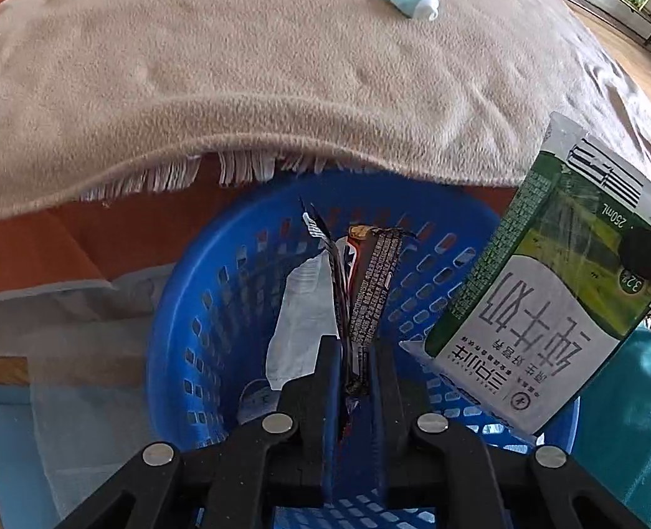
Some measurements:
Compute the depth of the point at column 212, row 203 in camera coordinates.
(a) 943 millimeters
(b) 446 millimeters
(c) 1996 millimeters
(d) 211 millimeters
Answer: d
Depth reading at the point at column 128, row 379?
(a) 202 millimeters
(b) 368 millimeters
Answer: b
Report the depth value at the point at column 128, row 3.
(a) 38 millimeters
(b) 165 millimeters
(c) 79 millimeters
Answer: b
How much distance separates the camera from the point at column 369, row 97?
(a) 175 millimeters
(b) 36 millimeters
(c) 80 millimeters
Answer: a
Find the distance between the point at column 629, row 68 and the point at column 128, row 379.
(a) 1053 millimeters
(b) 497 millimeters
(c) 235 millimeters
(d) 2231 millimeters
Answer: d
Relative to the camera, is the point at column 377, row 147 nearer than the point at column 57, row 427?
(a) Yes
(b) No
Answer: a
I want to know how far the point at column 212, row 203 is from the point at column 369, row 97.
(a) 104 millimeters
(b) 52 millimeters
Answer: a
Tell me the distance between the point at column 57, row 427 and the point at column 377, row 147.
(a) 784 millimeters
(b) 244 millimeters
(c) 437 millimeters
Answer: c
